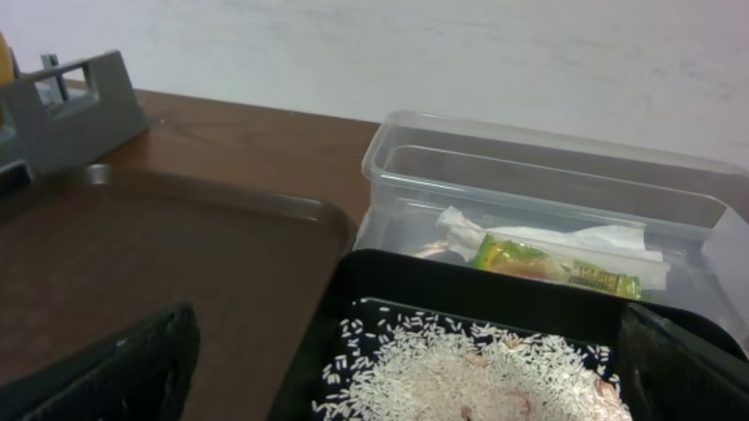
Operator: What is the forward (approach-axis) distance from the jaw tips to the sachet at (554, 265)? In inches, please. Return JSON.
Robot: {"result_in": 8.4}
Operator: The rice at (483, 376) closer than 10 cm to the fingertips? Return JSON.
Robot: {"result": false}
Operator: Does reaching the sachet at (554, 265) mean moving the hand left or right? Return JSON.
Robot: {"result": "right"}
